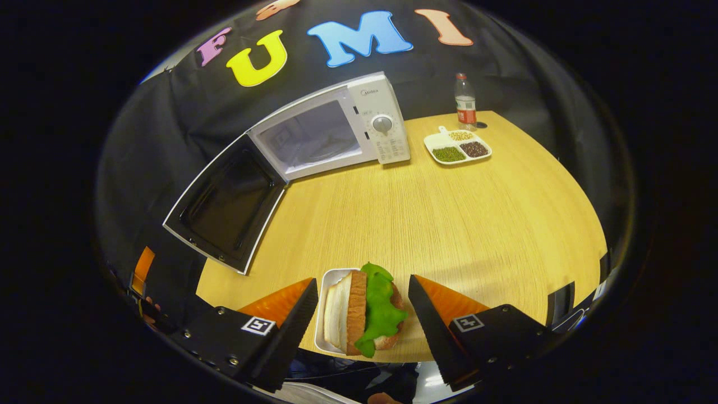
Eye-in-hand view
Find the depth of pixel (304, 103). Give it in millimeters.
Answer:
334
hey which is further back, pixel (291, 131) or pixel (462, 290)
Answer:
pixel (291, 131)
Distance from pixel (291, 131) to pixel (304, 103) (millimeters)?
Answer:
257
